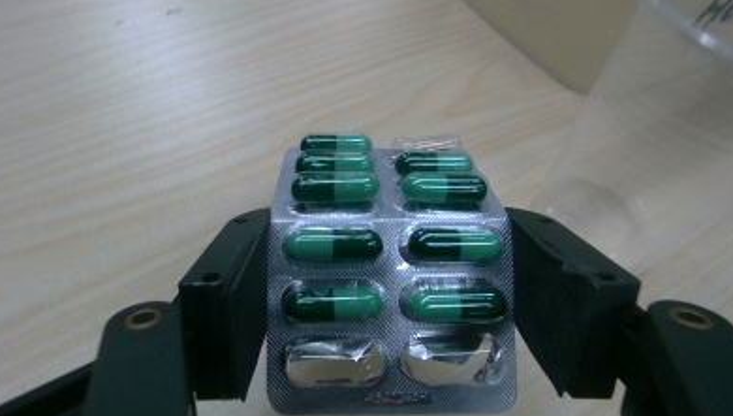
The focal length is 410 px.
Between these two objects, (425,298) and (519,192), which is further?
(519,192)

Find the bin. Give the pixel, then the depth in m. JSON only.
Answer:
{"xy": [551, 32], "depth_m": 0.226}

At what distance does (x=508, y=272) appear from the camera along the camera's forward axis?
0.302ft

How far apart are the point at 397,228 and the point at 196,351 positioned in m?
0.047

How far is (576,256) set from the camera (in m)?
0.077

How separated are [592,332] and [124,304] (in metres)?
0.144

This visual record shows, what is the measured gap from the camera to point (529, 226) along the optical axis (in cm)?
9.1

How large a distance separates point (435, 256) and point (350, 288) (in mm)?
19

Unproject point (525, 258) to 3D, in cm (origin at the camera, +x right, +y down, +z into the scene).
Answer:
(3.4, 1.1, 8.8)

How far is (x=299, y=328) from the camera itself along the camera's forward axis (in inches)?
3.36

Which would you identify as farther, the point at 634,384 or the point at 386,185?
the point at 386,185

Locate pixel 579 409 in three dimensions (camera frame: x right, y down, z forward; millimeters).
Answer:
(70, 66, 134)

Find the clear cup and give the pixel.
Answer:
(681, 89)

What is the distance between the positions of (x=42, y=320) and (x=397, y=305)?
0.129m

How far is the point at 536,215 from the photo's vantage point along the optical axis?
9.9 cm

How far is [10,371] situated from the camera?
127 millimetres

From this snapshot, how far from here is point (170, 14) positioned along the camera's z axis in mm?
247

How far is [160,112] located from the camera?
19.8 cm

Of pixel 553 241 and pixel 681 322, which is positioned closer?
pixel 681 322
